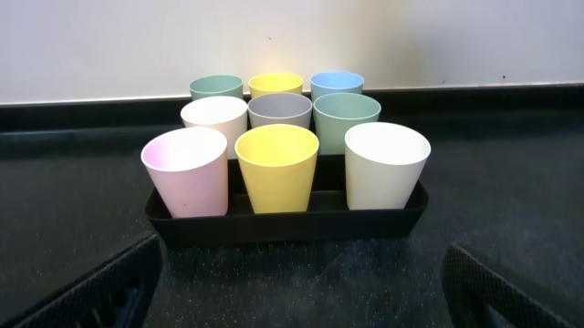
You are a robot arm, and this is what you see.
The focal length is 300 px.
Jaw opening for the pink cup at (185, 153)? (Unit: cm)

around 6.6 centimetres

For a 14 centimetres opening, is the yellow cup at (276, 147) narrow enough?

yes

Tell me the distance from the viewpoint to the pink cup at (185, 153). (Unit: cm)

around 28.9 centimetres

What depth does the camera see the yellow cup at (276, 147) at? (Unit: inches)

around 11.8 inches

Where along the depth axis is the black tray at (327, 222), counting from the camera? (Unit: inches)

around 10.7 inches

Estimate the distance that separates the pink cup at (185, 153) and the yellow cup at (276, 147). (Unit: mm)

around 90 millimetres

